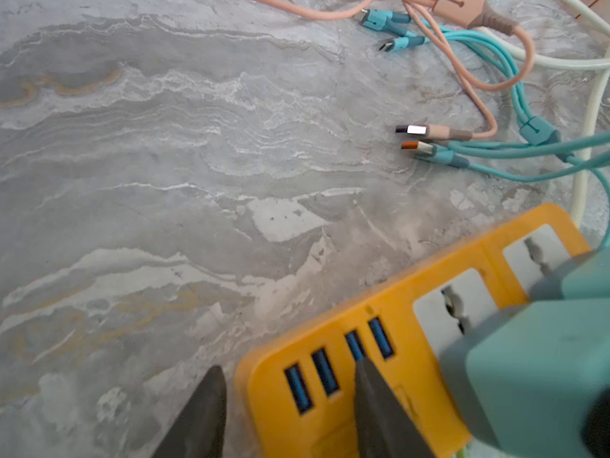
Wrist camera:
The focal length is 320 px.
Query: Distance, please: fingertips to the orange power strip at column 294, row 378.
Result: 6 millimeters
